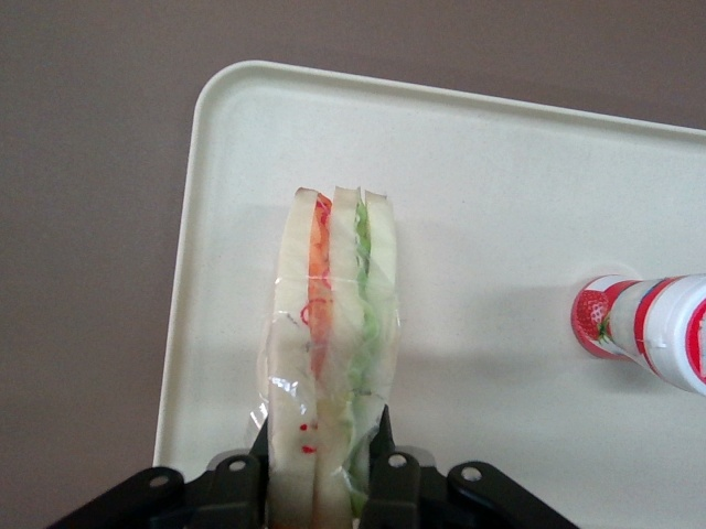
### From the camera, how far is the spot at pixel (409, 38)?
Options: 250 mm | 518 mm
250 mm

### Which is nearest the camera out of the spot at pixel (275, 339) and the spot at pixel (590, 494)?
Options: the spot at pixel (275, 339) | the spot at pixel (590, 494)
the spot at pixel (275, 339)

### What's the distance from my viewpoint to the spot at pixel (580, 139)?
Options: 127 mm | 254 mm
254 mm

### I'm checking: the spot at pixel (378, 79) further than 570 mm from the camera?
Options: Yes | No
No

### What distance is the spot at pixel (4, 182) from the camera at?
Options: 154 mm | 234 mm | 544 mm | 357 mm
234 mm

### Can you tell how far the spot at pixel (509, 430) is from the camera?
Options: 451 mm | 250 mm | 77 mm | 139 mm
250 mm

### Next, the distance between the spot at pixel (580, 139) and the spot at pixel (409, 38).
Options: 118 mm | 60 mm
118 mm

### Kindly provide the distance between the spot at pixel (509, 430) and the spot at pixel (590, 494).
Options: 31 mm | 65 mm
65 mm

